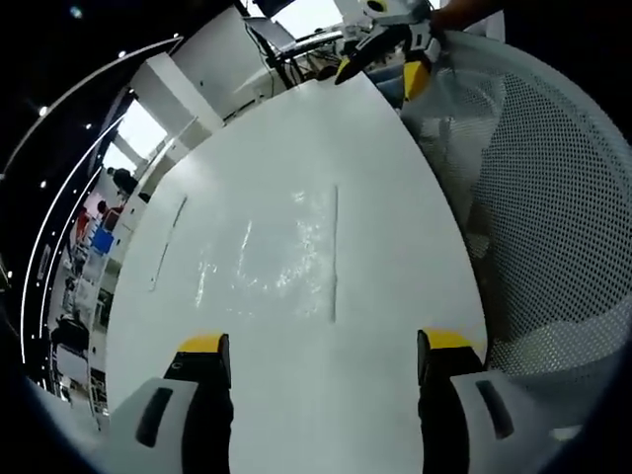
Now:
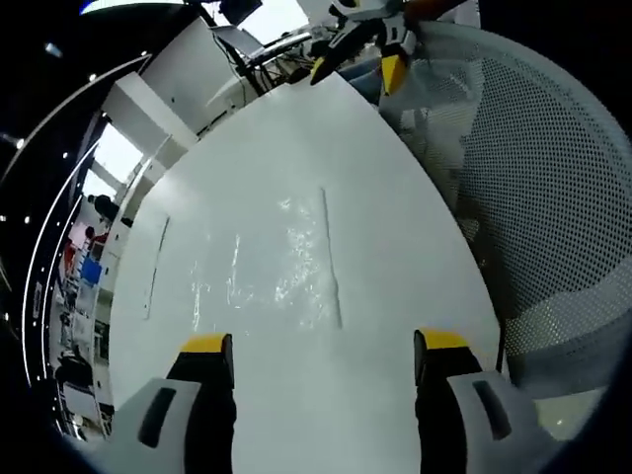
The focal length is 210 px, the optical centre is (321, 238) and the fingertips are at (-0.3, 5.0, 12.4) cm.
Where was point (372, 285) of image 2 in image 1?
[371, 285]
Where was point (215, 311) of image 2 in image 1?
[219, 292]
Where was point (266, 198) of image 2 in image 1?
[281, 189]
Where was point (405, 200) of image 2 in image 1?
[414, 206]
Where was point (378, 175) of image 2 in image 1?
[392, 178]
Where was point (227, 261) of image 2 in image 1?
[237, 245]
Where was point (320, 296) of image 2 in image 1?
[319, 289]
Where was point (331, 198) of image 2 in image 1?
[343, 196]
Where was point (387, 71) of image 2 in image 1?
[408, 77]
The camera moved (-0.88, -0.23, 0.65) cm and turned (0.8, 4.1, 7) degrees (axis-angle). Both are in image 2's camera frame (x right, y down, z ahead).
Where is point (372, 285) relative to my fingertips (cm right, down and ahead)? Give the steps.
Match in image 1: (371, 285)
Lens distortion: small
Without the rotation = (371, 285) rotated by (-0.8, -4.1, -7) degrees = (361, 282)
Parallax in x = 361 − 372 = -11 px
Pixels from centre = 361 − 321 = 40 px
Depth = (focal length × move right − pixels from centre × move ahead) / parallax = (210 × (-0.88) − 40 × 0.65) / (-11) = (-184.8 − 26) / (-11) = -210.8 / (-11) = 19.2 cm
Right of the camera ≈ 4.9 cm
Down from the camera ≈ 4.5 cm
Offset = (right, down, depth) − fingertips = (4.9, 4.5, 19.2) − (-0.3, 5.0, 12.4) = (5.2, -0.5, 6.8) cm
Is that point where the fingertips would close? no
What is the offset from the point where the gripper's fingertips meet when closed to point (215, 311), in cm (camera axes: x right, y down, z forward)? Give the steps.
Match in image 1: (219, 292)
Lens distortion: too large to triangulate
Estimated depth ≈ 25.2 cm
Right of the camera ≈ -14.7 cm
Down from the camera ≈ 10.2 cm
Offset = (right, down, depth) − fingertips = (-14.7, 10.2, 25.2) − (-0.3, 5.0, 12.4) = (-14.4, 5.2, 12.8) cm
Is that point where the fingertips would close? no
